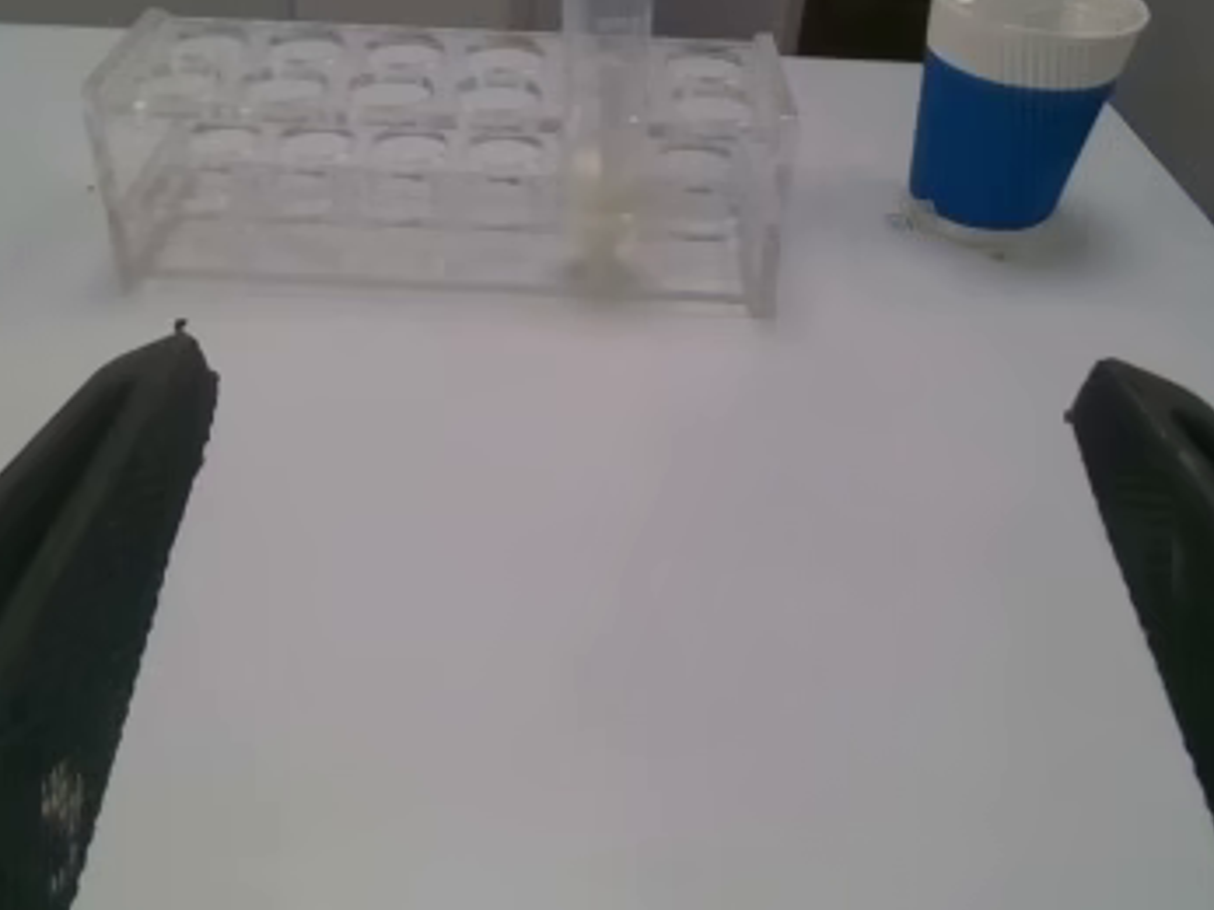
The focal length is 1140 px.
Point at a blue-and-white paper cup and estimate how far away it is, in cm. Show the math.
Location: (1019, 75)
Opposite edges: (920, 89), (1097, 109)
Size in the image = sqrt((1097 - 920)^2 + (109 - 89)^2) = 178 px
Actual size: about 6.4 cm
Distance from the camera = focal length * actual size / size in the image = 1140 * 6.4 / 178 = 41.0 cm
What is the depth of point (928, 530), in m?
0.331
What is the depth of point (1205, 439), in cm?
10.3
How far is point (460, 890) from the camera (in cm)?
24.5
